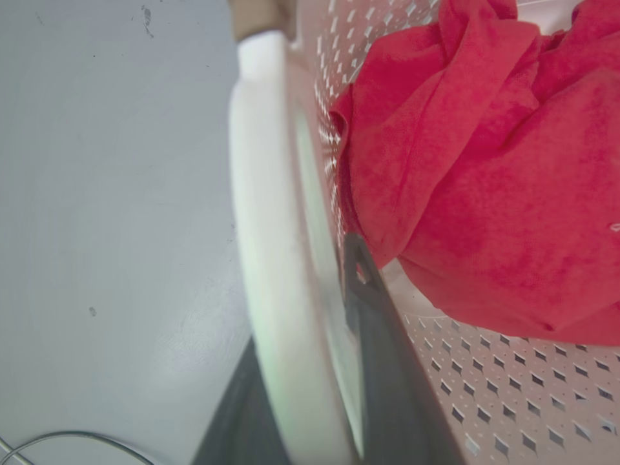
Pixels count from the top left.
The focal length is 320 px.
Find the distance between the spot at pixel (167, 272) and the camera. Around 33.5cm
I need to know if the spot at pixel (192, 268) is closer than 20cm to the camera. Nope
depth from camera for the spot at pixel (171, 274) Around 33.5cm
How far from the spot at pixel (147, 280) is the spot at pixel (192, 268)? Around 4.7cm
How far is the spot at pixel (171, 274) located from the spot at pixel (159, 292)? Around 2.2cm
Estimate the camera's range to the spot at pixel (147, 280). Around 33.6cm
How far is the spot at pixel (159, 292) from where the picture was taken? Around 33.6cm
